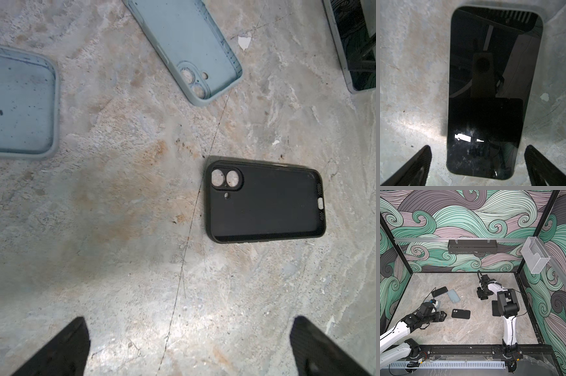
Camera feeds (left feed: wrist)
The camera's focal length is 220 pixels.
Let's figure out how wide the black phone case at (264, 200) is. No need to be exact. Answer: 8 cm
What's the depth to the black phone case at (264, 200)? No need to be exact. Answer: 24 cm
